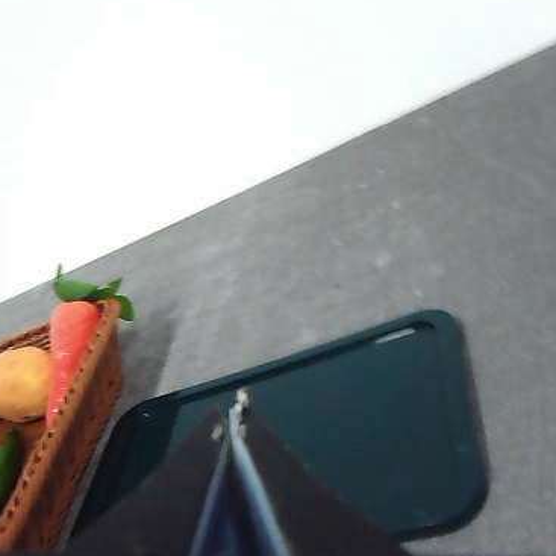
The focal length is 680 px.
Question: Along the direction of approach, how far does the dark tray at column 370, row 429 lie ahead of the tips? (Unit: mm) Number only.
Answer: 212

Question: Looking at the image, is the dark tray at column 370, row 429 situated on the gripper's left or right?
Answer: right

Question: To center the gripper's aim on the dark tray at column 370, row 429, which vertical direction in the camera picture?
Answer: down

